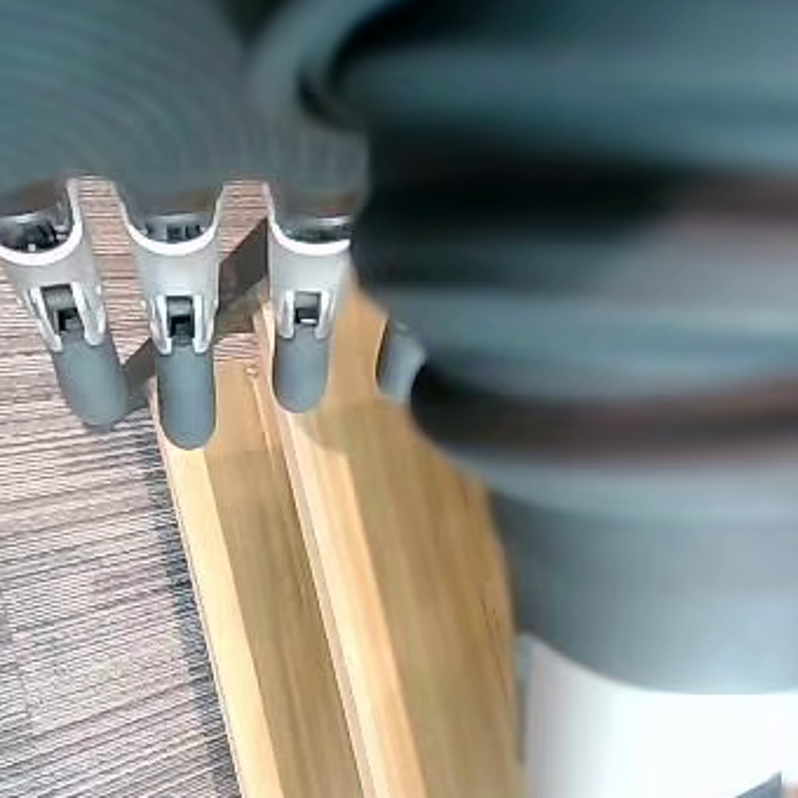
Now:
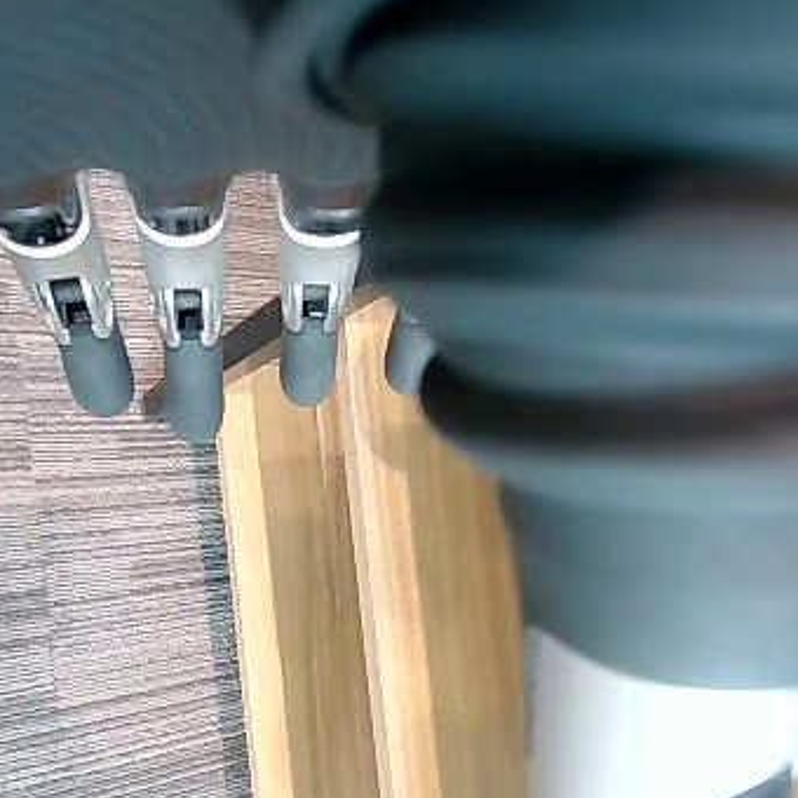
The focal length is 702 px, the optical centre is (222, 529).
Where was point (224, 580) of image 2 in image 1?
[186, 584]
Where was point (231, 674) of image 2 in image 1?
[206, 677]
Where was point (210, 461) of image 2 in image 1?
[158, 466]
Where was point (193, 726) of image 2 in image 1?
[175, 733]
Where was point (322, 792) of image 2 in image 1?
[309, 780]
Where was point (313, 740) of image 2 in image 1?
[294, 730]
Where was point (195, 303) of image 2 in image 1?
moved
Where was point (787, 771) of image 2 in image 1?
on the gripper
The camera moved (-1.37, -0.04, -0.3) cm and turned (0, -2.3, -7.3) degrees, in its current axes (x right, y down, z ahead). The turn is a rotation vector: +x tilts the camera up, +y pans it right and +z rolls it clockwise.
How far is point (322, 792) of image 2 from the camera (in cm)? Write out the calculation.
Match in image 1: (309, 780)
Lens distortion: small
Corrected for the turn = (309, 780) rotated by (0, 2.3, 7.3) degrees = (305, 792)
Disparity in x = 305 - 322 = -17 px
Pixels from centre = 305 - 222 = 83 px
Depth = (focal length * move right - pixels from centre * move ahead) / disparity = (702 * (-1.37) - 83 * (-0.3)) / (-17) = (-961.74 - (-24.9)) / (-17) = -936.84 / (-17) = 55.1 cm
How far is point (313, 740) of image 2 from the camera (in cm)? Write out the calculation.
Match in image 1: (294, 730)
Lens distortion: small
Corrected for the turn = (294, 730) rotated by (0, 2.3, 7.3) degrees = (296, 740)
Disparity in x = 296 - 313 = -17 px
Pixels from centre = 296 - 222 = 74 px
Depth = (focal length * move right - pixels from centre * move ahead) / disparity = (702 * (-1.37) - 74 * (-0.3)) / (-17) = (-961.74 - (-22.2)) / (-17) = -939.54 / (-17) = 55.3 cm
